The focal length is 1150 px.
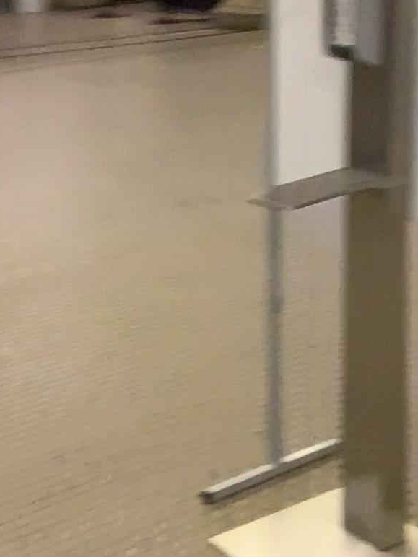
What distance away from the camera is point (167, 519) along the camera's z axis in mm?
2655

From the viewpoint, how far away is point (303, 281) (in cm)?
427

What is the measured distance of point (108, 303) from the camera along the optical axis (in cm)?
404

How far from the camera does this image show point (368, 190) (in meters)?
2.24

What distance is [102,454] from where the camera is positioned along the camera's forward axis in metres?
2.97

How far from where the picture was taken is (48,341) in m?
3.72

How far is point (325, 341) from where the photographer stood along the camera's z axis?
3708 millimetres
